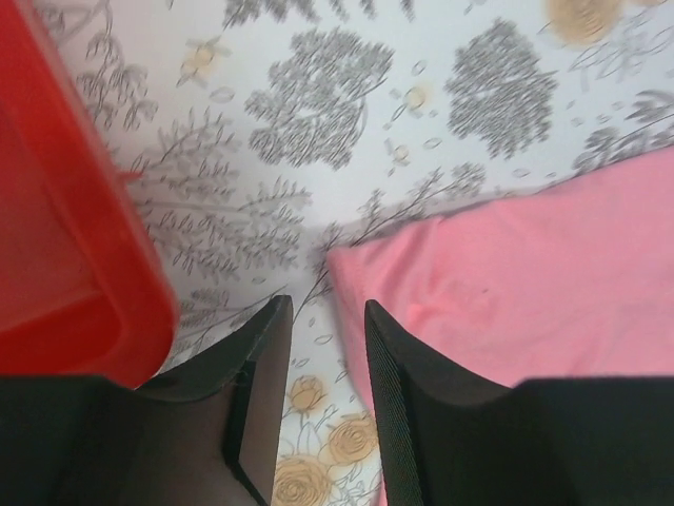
distance from camera to pixel (660, 344):
0.248 m
pixel (233, 329) vs pixel (80, 98) farther:
pixel (233, 329)
depth of pixel (44, 384):
0.034 m
pixel (301, 295) z-depth:
0.202 m
range to pixel (398, 318):
0.192 m
depth of pixel (364, 147):
0.193 m
pixel (301, 295) to pixel (364, 147) straight line:
0.077 m
